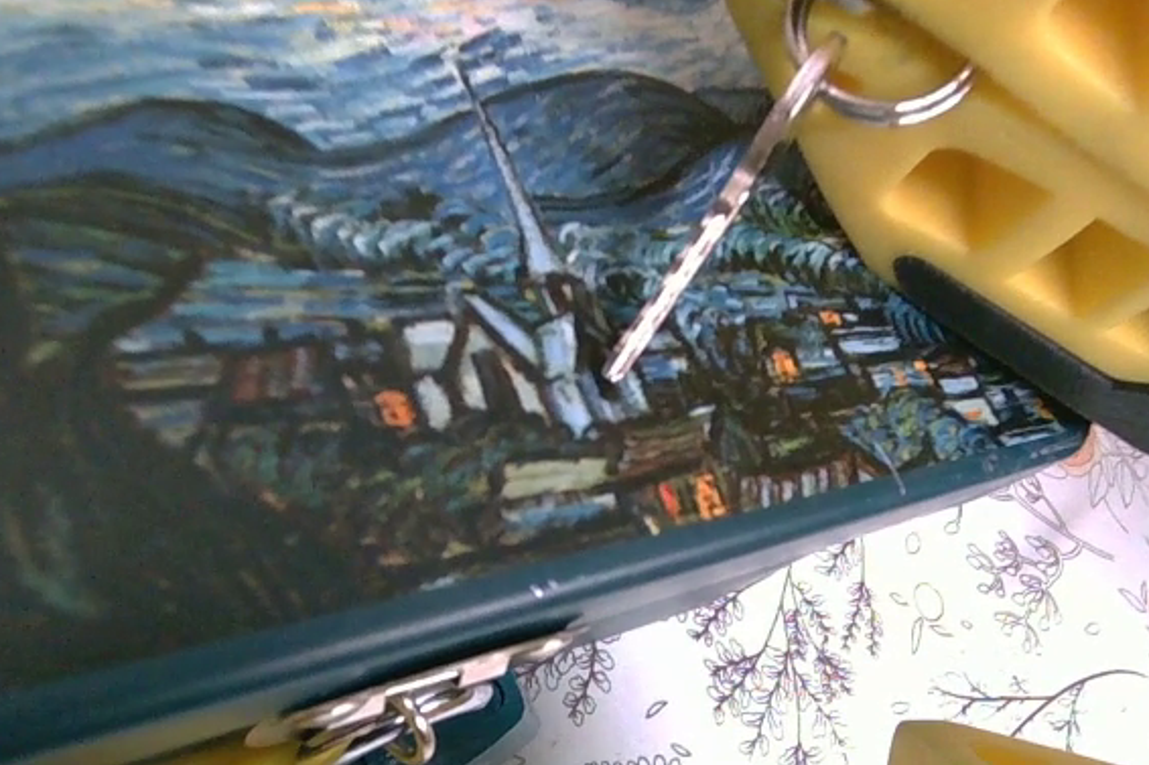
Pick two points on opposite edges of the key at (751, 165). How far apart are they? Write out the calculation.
True size ≈ 3.2 cm
Opposite edges: (608, 380), (839, 34)
Size in pixels = √((839 − 608)² + (380 − 34)²) = 416 px
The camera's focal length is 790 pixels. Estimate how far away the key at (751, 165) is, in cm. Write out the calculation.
Distance from the camera = focal length × true size ÷ size in pixels = 790 × 3.2 ÷ 416 = 6.1 cm
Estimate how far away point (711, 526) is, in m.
0.060
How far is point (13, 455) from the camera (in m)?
0.042
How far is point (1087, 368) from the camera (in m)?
0.077
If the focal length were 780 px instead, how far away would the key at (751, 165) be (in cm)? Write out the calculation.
Distance from the camera = focal length × true size ÷ size in pixels = 780 × 3.2 ÷ 416 = 6.0 cm
